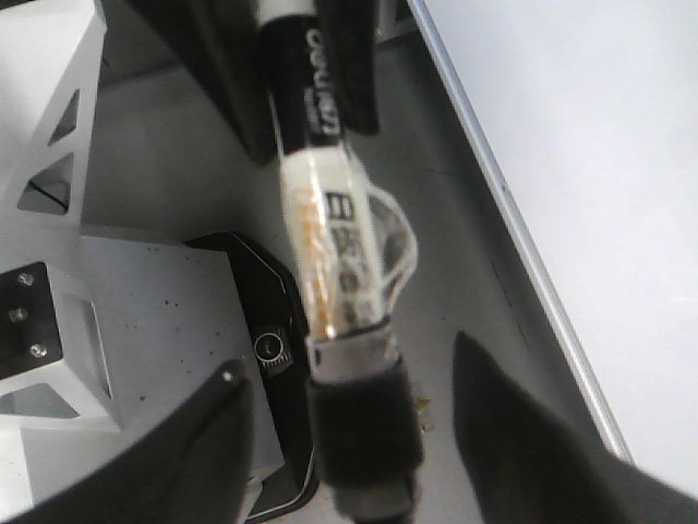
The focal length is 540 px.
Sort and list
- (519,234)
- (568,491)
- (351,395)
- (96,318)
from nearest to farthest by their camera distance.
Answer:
(568,491) → (351,395) → (519,234) → (96,318)

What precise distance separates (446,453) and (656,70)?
85.1 cm

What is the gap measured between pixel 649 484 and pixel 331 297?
60mm

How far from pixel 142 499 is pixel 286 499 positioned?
2.996 feet

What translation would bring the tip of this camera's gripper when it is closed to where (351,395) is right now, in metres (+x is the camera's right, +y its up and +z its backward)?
(-0.002, 0.005, 0.017)

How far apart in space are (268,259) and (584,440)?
3.382 feet

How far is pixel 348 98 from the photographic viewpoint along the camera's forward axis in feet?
0.365

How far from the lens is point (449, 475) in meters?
1.019

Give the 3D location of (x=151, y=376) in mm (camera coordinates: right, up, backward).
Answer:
(-220, -142, -610)

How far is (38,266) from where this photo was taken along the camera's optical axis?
1.194 ft

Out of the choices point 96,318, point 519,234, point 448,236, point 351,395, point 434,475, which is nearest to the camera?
point 351,395

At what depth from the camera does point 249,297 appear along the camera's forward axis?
958 mm

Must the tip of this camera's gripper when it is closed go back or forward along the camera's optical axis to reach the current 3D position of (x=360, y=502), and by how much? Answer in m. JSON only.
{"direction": "back", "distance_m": 0.021}

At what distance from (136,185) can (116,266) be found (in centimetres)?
61.4

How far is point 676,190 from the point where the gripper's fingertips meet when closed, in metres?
0.308

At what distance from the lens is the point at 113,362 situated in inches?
22.11

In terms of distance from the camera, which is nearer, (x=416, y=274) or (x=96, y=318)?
(x=96, y=318)

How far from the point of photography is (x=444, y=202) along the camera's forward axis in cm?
116.1

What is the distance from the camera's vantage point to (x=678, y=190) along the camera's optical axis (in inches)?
13.28

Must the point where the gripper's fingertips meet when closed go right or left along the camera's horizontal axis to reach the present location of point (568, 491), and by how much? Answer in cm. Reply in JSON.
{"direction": "right", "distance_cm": 2.4}

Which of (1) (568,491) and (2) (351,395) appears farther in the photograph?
(2) (351,395)

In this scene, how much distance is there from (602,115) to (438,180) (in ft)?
2.645

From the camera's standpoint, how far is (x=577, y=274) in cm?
40.9

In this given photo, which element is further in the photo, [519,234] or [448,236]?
[448,236]

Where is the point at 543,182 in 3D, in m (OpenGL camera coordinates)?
(0.154, 0.052, -0.420)

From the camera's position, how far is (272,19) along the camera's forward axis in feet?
0.357

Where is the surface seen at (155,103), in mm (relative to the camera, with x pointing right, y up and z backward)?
(-433, 333, -1230)
